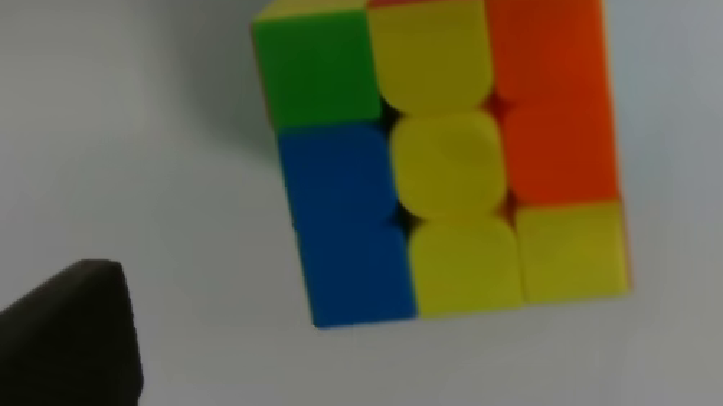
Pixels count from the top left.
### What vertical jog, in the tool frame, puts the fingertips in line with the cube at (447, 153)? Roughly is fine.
Up: 1 centimetre.

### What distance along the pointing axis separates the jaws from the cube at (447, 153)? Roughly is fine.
3 centimetres.

